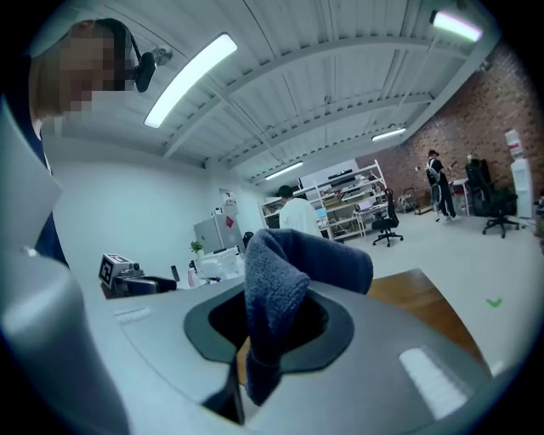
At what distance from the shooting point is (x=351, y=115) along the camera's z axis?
1937 mm

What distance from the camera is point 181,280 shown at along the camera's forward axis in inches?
53.17

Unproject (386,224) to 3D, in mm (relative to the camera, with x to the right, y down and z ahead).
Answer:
(2288, 250, 2113)

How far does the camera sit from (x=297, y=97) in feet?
5.234

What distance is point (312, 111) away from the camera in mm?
1969

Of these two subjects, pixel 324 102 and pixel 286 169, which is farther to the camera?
pixel 286 169

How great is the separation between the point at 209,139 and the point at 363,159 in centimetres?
531.6

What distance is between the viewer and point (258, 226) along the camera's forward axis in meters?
3.803

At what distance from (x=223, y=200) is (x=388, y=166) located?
19.688 ft

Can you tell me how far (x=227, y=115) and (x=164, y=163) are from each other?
4.193 ft

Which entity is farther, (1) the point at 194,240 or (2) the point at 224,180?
(2) the point at 224,180

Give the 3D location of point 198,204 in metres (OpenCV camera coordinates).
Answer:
(-1.365, -0.147, 2.101)

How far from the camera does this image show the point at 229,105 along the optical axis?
1233 millimetres

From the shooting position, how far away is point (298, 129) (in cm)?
232.7

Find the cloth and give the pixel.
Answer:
(280, 290)

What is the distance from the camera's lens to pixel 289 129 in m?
2.388

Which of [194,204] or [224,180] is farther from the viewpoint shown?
[224,180]

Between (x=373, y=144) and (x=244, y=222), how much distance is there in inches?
191.03
